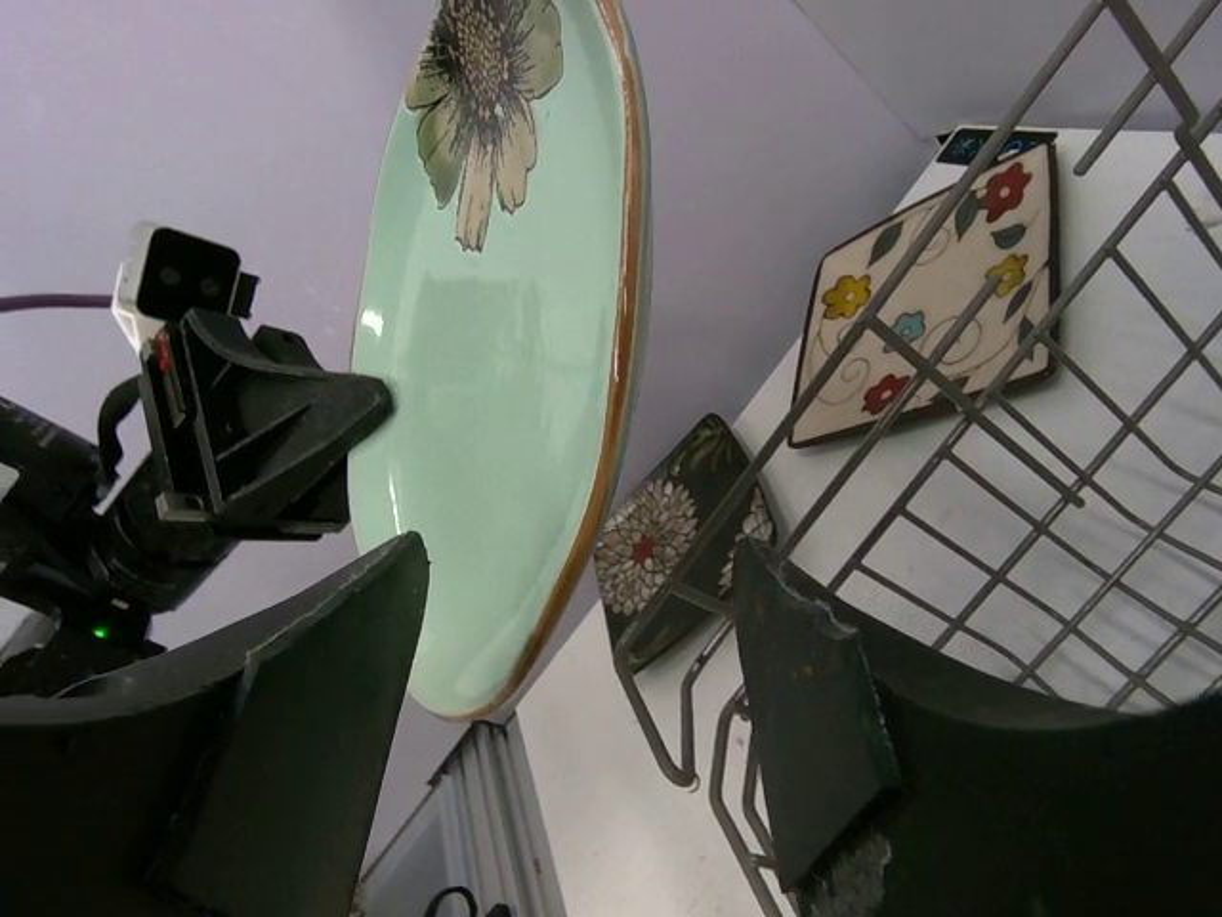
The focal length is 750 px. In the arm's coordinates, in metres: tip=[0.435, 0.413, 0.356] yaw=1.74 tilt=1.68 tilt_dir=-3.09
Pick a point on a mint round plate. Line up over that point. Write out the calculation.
Mint round plate: at (497, 346)
Going straight down, the gripper lands at: (580, 552)
Gap right in the picture ≈ -0.018 m
Gap up in the picture ≈ 0.078 m
Picture right, in the arm's axes = (cos(yaw), sin(yaw)) = (cos(1.74), sin(1.74)) = (-0.168, 0.986)
Picture up, in the arm's axes = (-sin(yaw), cos(yaw)) = (-0.986, -0.168)
Move = gap right * picture right + gap up * picture up = -0.018 * (-0.168, 0.986) + 0.078 * (-0.986, -0.168) = (-0.074, -0.031) m
New position = tip + move = (0.435, 0.413) + (-0.074, -0.031) = (0.361, 0.382) m
Distance to move = sqrt((-0.074)^2 + (-0.031)^2) = 0.080 m
Lined up before the move (within 0.02 m)? 0.080 >= 0.02, so no
